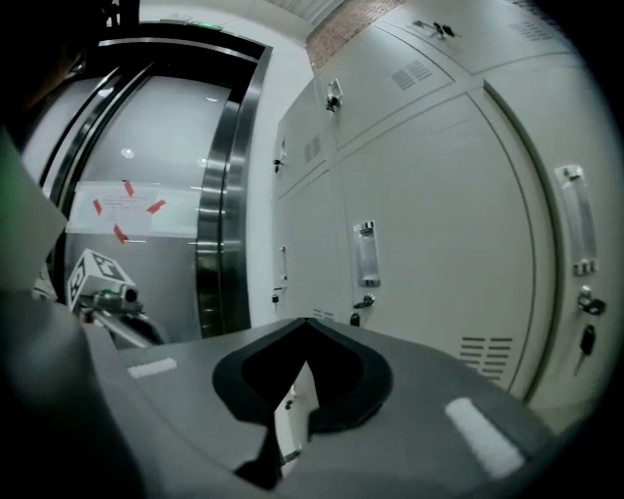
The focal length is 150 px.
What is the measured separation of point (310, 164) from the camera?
0.372m

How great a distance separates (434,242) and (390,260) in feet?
0.223

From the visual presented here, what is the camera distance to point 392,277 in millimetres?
202

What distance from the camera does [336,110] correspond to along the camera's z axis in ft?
0.948

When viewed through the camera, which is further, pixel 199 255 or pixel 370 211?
pixel 199 255

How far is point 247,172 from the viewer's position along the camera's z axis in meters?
0.505

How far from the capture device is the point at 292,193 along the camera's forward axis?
0.440 m

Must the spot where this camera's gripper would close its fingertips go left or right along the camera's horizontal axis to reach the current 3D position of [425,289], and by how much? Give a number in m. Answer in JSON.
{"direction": "right", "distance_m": 0.158}

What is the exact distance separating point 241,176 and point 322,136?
0.332 metres

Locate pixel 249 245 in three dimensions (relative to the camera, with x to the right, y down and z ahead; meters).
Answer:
(-0.222, -0.007, 0.498)

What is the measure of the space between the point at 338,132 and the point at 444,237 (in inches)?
12.14

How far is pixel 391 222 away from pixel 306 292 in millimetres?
264

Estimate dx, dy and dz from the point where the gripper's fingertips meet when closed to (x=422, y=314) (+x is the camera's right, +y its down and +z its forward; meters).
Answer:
(0.158, 0.039, 0.056)

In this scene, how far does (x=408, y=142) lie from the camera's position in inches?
6.83

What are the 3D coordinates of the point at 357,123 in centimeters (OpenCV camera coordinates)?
(9.4, -25.7, 24.5)

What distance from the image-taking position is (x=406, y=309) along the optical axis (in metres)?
0.182

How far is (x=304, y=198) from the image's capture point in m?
0.387

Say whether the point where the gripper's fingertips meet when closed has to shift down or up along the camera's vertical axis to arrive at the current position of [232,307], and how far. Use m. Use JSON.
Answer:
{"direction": "down", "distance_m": 0.143}

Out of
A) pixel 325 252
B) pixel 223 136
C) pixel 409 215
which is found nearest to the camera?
pixel 409 215

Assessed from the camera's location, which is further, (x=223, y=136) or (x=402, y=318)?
(x=223, y=136)

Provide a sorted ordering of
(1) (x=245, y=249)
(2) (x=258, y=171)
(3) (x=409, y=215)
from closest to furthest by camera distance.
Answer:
(3) (x=409, y=215) → (1) (x=245, y=249) → (2) (x=258, y=171)

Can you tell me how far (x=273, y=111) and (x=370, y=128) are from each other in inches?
29.99

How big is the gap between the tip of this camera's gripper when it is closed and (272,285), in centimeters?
44.9

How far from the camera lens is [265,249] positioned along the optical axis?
1.747ft

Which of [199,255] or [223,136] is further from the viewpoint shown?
[223,136]

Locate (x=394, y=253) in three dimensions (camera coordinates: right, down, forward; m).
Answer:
(0.122, 0.010, 0.201)

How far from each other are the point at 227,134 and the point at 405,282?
3.456ft
